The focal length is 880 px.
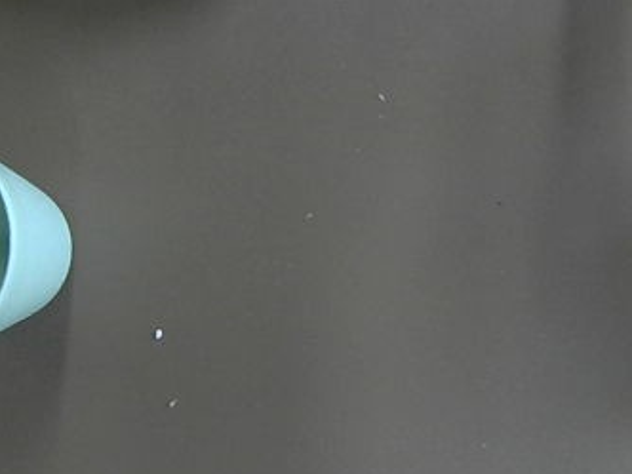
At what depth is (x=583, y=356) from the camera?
1.141ft

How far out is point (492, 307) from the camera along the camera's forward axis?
13.82 inches

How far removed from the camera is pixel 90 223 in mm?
363

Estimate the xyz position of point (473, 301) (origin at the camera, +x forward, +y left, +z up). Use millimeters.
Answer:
(352, -63, -26)

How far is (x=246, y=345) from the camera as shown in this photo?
357 mm

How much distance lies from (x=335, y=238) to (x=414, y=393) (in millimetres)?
69

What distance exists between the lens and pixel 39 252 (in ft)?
1.031

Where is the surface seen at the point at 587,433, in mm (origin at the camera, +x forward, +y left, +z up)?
(347, -108, -79)

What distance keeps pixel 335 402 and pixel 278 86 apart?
0.130 metres

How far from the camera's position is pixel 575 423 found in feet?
1.139

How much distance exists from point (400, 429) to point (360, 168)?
4.16 inches

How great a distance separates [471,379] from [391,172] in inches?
3.52

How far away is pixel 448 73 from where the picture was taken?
0.356m

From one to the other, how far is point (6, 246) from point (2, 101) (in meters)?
0.059

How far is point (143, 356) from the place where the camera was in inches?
14.16

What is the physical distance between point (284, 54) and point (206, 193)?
2.56 inches

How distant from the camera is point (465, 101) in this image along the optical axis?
35.5cm

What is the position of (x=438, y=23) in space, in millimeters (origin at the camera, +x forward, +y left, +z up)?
(357, -50, 88)
